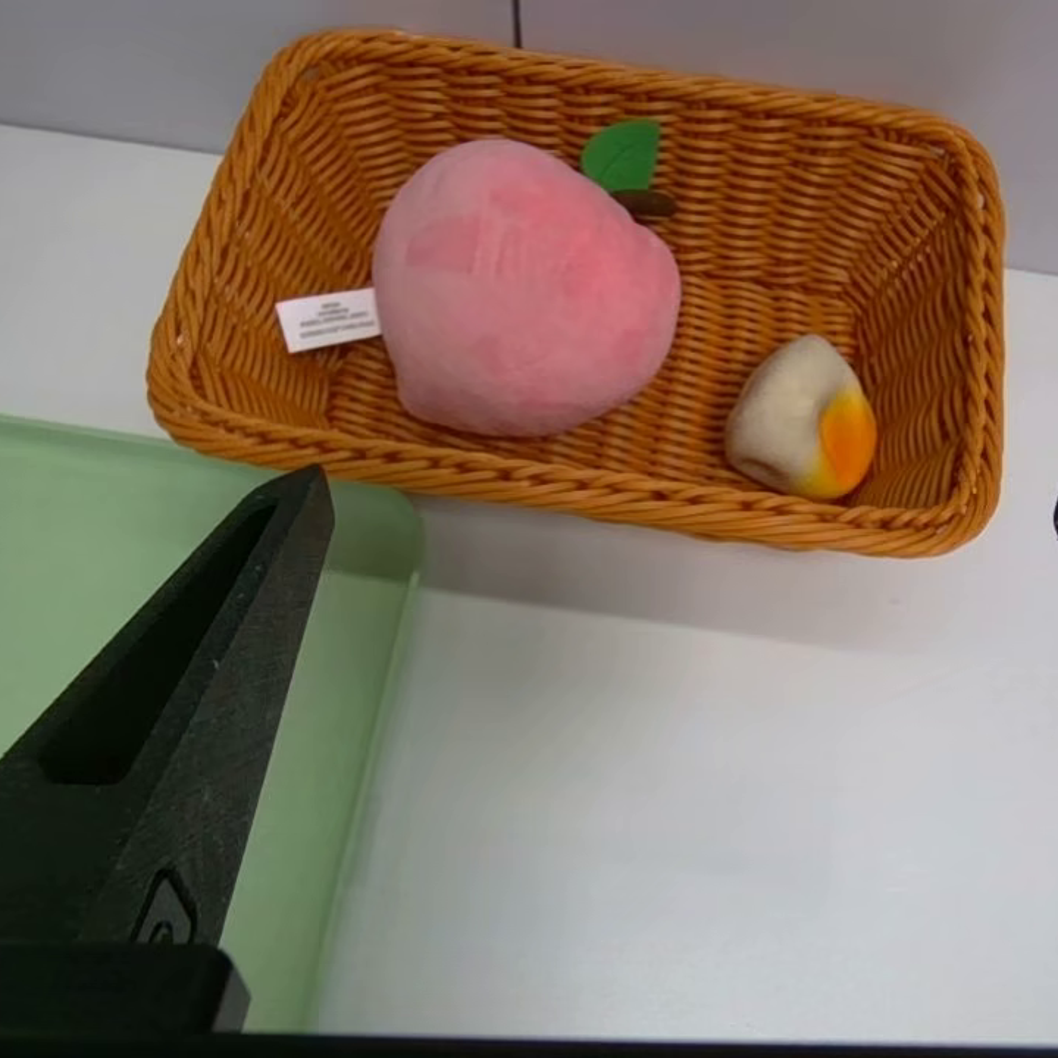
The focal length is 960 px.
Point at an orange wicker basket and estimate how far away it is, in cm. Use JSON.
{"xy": [832, 237], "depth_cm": 42.3}
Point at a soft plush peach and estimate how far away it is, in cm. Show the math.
Position in the image: (525, 281)
Endpoints: (376, 288), (679, 288)
Span in pixels = 679 − 376 = 303 px
Actual span ≈ 11.6 cm
Distance from the camera = focal length × actual span ÷ span in pixels = 960 × 11.6 ÷ 303 = 36.8 cm
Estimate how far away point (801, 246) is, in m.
0.430
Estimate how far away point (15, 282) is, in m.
0.452
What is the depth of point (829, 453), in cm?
37.1
